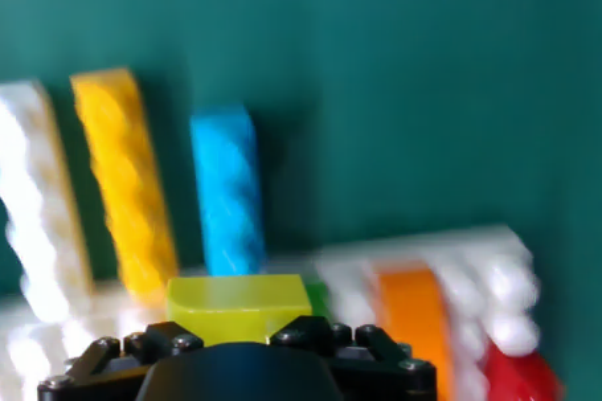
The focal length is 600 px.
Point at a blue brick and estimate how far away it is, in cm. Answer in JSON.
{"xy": [221, 129], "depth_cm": 31.1}
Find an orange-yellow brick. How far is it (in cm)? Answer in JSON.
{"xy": [110, 109], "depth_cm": 31.4}
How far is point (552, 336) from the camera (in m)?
0.407
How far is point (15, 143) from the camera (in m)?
0.319
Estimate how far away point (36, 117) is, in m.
0.326
